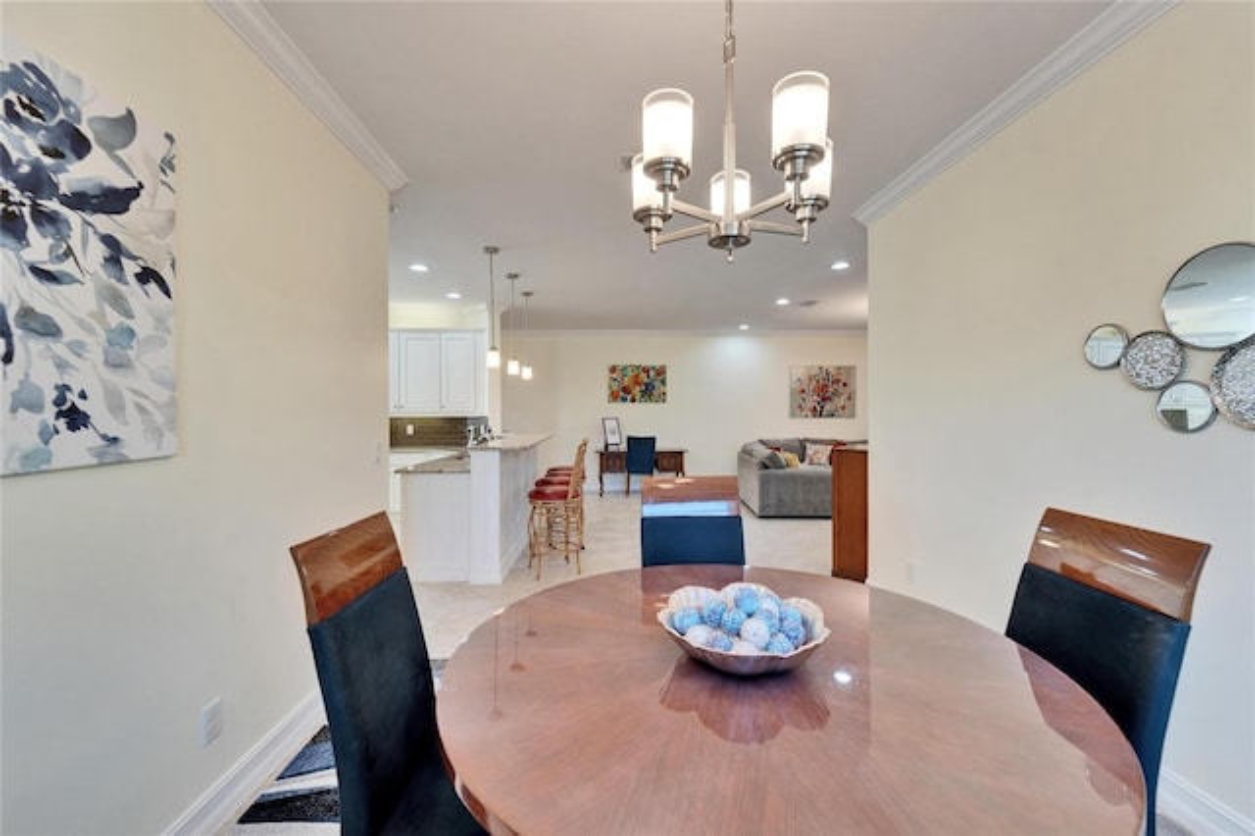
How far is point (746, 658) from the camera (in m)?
1.00
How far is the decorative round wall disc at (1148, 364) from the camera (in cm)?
166.1
